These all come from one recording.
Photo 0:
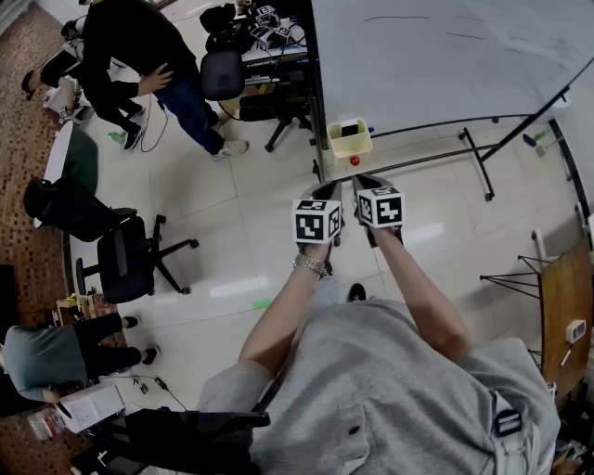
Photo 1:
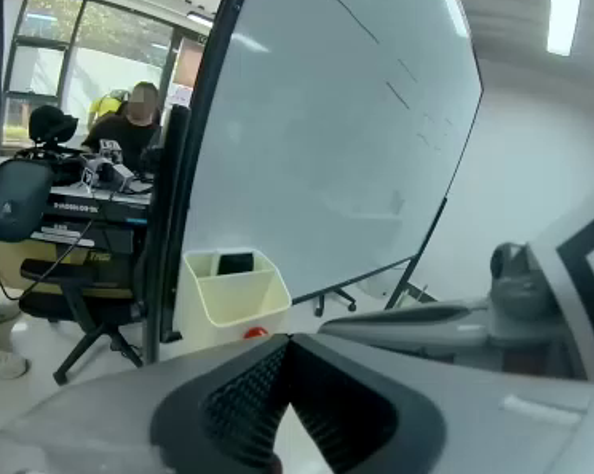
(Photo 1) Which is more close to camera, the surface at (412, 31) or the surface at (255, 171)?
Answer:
the surface at (255, 171)
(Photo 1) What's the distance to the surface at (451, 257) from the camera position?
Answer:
87.4 inches
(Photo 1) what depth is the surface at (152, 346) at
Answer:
11.5 inches
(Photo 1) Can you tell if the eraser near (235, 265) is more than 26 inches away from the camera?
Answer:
no
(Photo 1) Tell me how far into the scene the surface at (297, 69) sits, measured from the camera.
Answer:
9.8 inches
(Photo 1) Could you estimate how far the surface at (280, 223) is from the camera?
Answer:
14.3 inches
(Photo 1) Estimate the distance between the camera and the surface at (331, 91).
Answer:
11.8 inches
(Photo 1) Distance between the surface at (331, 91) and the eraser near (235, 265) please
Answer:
10.9 inches
